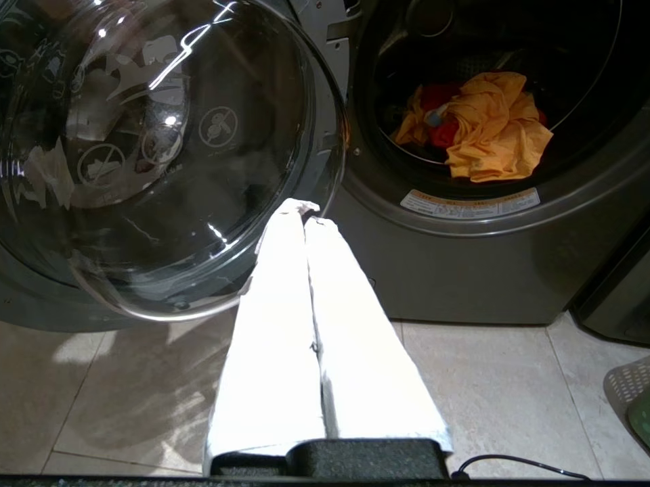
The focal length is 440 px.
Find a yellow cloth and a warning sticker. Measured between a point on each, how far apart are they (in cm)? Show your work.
Yellow cloth: at (501, 139), depth ≈ 80.9 cm
Warning sticker: at (428, 205), depth ≈ 81.8 cm
Offset across the image ≈ 17.7 cm
Depth offset = 81.8 - 80.9 = 0.9 cm
Total distance = sqrt(offset across the image^2 + depth offset^2) = sqrt(17.7^2 + 0.9^2) = 17.7 cm
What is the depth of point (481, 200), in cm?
80.8
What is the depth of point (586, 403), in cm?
88.5
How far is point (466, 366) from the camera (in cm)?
94.4
